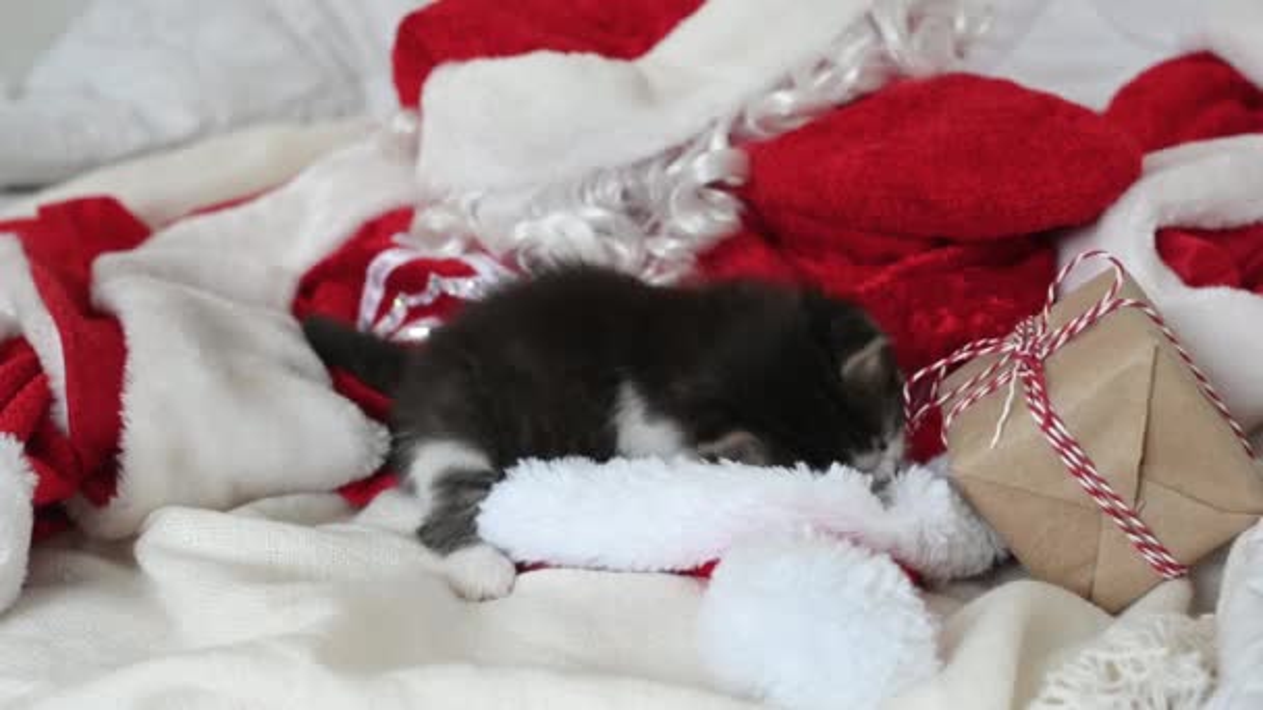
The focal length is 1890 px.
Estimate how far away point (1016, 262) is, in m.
0.755
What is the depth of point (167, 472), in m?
0.689
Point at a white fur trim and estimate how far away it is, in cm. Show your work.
Position in the image: (715, 513)
Opposite edges: (482, 509), (977, 522)
Size in the image = √((977 − 482)² + (522 − 509)²) = 495 px
True size ≈ 16.5 cm
Depth = focal length × true size ÷ size in the image = 1890 × 16.5 ÷ 495 = 63.0 cm
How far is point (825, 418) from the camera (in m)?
0.656
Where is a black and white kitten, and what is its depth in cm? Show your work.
Position in the image: (620, 391)
Opposite edges: (333, 366), (894, 362)
Size in the image = √((894 − 333)² + (366 − 362)²) = 561 px
True size ≈ 20.3 cm
Depth = focal length × true size ÷ size in the image = 1890 × 20.3 ÷ 561 = 68.4 cm
